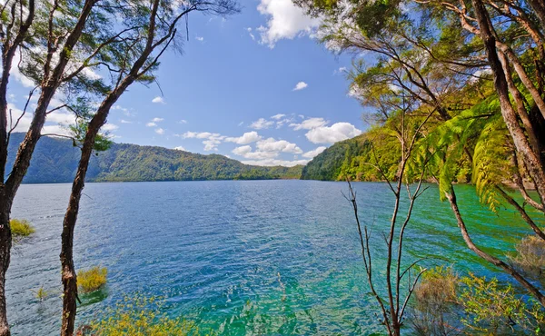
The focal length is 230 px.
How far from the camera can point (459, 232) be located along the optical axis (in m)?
18.6

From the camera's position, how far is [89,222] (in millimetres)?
31141

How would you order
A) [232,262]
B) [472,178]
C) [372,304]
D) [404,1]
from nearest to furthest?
[472,178] < [404,1] < [372,304] < [232,262]

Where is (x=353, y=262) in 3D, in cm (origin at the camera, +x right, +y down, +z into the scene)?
(484, 565, 1377)

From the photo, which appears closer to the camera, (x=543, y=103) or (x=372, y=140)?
(x=543, y=103)

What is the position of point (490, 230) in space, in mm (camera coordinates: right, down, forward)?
(17251, 4913, 18266)

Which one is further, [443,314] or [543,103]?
[443,314]

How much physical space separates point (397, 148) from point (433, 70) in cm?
275

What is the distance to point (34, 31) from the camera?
6207 mm

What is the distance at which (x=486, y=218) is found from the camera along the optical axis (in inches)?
898

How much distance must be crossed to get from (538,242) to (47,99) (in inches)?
782

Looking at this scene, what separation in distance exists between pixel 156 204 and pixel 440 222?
49.4 m

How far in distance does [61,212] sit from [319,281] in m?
48.3

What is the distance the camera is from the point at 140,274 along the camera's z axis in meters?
13.8

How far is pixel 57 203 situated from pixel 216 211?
43.4 m

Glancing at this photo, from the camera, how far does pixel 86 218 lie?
113 feet

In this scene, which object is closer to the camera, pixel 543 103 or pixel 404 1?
pixel 543 103

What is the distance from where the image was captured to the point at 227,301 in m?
10.1

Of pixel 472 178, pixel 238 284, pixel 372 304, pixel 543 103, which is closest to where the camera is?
pixel 543 103

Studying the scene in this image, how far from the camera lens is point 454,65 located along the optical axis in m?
6.01

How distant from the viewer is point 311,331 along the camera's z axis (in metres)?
7.52

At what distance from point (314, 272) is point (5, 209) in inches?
474

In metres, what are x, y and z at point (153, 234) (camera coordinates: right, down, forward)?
(-12.28, 6.92, 23.97)
